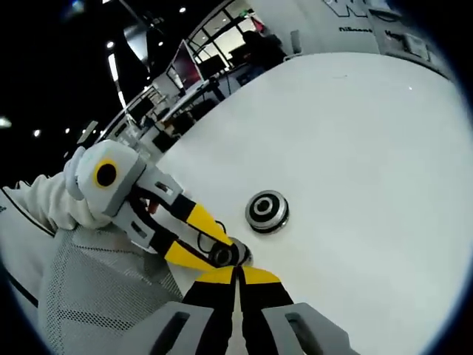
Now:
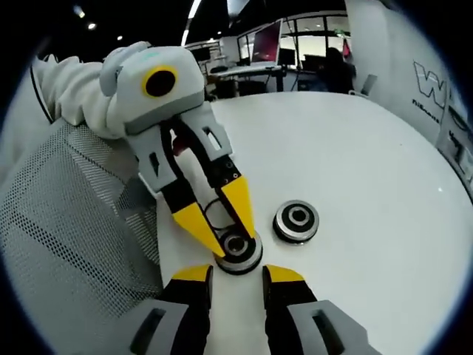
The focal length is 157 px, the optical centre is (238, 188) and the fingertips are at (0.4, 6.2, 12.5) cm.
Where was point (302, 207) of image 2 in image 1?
[265, 196]
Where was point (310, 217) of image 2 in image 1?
[273, 202]
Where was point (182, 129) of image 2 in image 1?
[143, 192]
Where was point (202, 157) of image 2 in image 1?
[166, 206]
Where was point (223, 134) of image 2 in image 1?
[171, 180]
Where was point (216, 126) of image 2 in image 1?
[164, 177]
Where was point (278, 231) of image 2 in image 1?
[254, 228]
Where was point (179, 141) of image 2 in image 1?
[151, 201]
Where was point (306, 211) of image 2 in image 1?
[269, 198]
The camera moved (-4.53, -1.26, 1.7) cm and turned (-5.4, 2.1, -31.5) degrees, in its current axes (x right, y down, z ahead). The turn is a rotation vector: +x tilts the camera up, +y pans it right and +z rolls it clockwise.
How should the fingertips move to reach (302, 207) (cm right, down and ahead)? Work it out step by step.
Match in image 1: (265, 196)
Lens distortion: too large to triangulate
Depth by eye ≈ 14.1 cm
Right of the camera ≈ 6.2 cm
Down from the camera ≈ 1.8 cm
From the fingertips = (right, down, depth) - fingertips = (6.2, 1.8, 14.1) - (0.4, 6.2, 12.5) = (5.8, -4.4, 1.6) cm
Between the fingers? no
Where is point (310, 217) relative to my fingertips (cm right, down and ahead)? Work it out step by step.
Match in image 1: (273, 202)
Lens distortion: too large to triangulate
Depth by eye ≈ 13.2 cm
Right of the camera ≈ 6.6 cm
Down from the camera ≈ 2.7 cm
From the fingertips = (right, down, depth) - fingertips = (6.6, 2.7, 13.2) - (0.4, 6.2, 12.5) = (6.2, -3.5, 0.7) cm
Between the fingers? no
